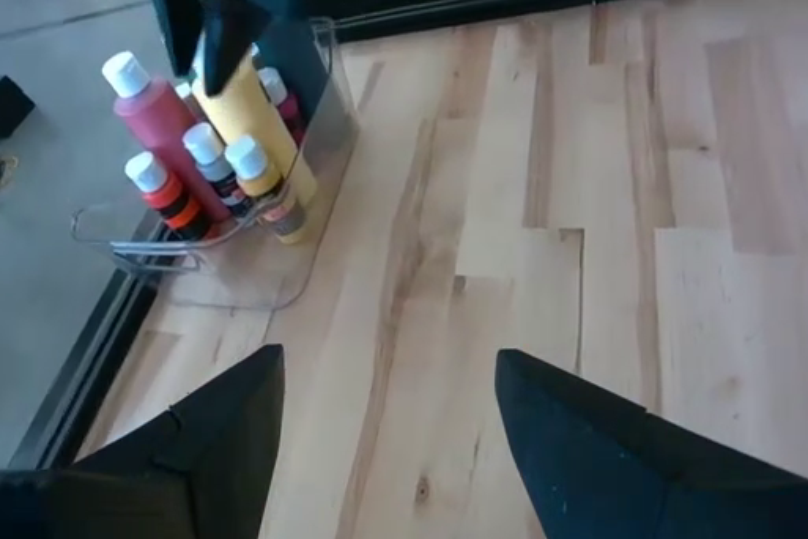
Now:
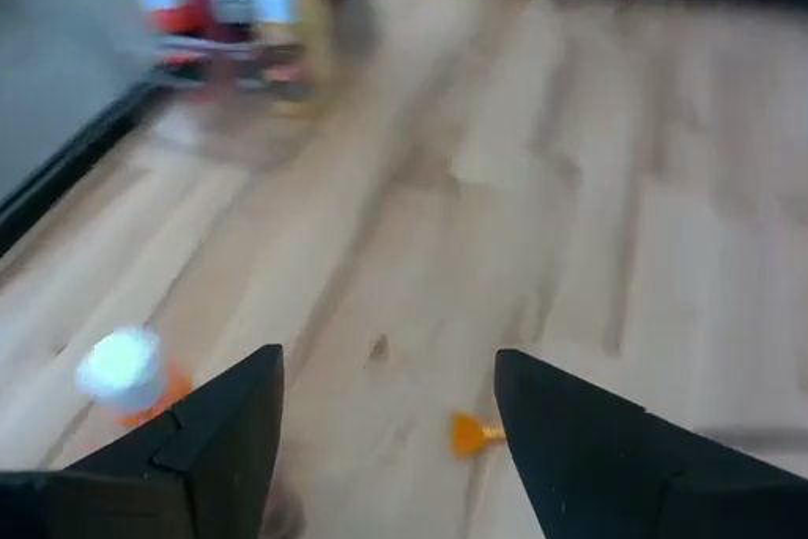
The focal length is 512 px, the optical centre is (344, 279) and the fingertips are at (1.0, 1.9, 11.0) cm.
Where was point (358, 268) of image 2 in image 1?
[386, 402]
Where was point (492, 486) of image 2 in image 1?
out of view
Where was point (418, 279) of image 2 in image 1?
[444, 402]
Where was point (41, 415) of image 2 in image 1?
out of view
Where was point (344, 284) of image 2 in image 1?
[376, 422]
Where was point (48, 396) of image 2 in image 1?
out of view
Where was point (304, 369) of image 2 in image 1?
[357, 525]
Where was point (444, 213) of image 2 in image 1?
[455, 321]
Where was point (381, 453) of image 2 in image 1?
out of view
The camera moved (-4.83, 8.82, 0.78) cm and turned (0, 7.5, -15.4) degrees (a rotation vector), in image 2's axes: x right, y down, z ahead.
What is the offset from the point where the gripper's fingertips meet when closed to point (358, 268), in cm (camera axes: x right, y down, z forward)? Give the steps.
In image 1: (386, 402)
Lens distortion: small
Without the rotation = (386, 402) rotated by (0, -7.5, 15.4) degrees = (285, 400)
Shift in y = 400 - 268 = 132 px
Pixels from centre = 400 - 279 = 121 px
Depth = (focal length × move down - pixels from centre × move ahead) / shift = (512 × 8.82 - 121 × 0.78) / 132 = (4515.84 - 94.38) / 132 = 4421.46 / 132 = 33.5 cm
Right of the camera = (x - centre x) × depth / focal length = (358 - 344) × 33.5 / 512 = 0.9 cm
Down from the camera = (y - centre y) × depth / focal length = (268 - 279) × 33.5 / 512 = -0.7 cm
From the fingertips = (right, down, depth) - fingertips = (0.9, -0.7, 33.5) - (1.0, 1.9, 11.0) = (-0.1, -2.6, 22.5) cm
Would closing now pinch that exact spot? no
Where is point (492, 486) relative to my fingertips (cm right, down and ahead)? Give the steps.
In image 1: out of view, so can't triangulate
Depth ≈ 24.8 cm
Right of the camera = (x - centre x) × depth / focal length = (492 - 344) × 24.8 / 512 = 7.2 cm
Down from the camera = (y - centre y) × depth / focal length = (486 - 279) × 24.8 / 512 = 10.0 cm
From the fingertips = (right, down, depth) - fingertips = (7.2, 10.0, 24.8) - (1.0, 1.9, 11.0) = (6.2, 8.1, 13.8) cm
Would closing now pinch that exact spot? no
